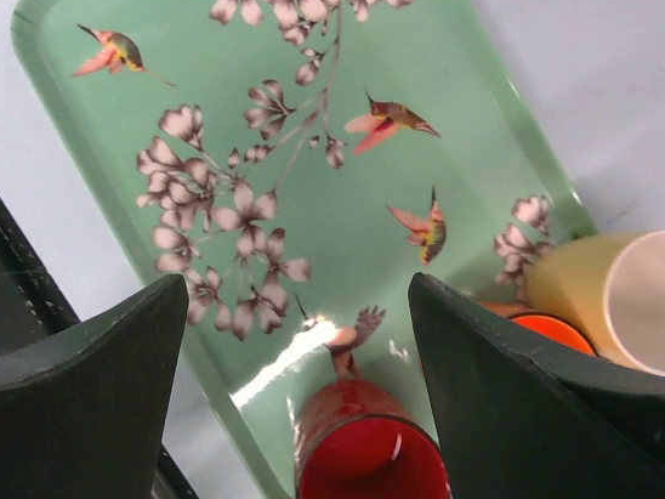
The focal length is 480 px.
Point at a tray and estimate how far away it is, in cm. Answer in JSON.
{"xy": [229, 177], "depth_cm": 34.9}
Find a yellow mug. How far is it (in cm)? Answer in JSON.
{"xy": [596, 270], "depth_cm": 26.8}
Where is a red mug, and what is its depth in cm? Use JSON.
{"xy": [367, 464], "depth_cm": 34.0}
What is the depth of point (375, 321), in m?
0.351
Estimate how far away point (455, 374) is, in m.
0.110
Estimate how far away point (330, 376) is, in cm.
34.8
